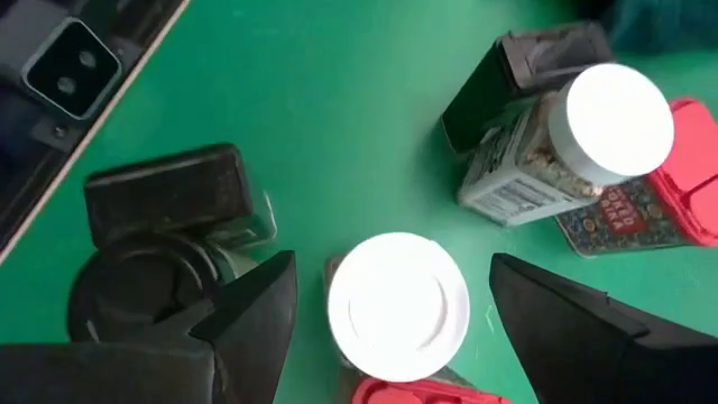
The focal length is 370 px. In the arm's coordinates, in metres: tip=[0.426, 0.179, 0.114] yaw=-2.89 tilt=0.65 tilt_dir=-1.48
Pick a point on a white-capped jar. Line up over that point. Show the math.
White-capped jar: at (399, 303)
Going straight down, the gripper lands at: (397, 267)
Error right in the picture: about 0.000 m
Error up in the picture: about -0.010 m
Picture right, in the arm's axes = (cos(yaw), sin(yaw)) = (cos(-2.89), sin(-2.89)) = (-0.969, -0.249)
Picture up, in the arm's axes = (-sin(yaw), cos(yaw)) = (0.249, -0.969)
Move = error right * picture right + error up * picture up = 0.000 * (-0.969, -0.249) + (-0.010) * (0.249, -0.969) = (-0.002, 0.010) m
Goal = tip + move = (0.426, 0.179) + (-0.002, 0.010) = (0.424, 0.189) m
Length of the move = sqrt((-0.002)^2 + 0.010^2) = 0.010 m
Lined up before moving (within 0.02 m)? 0.010 < 0.02, so yes
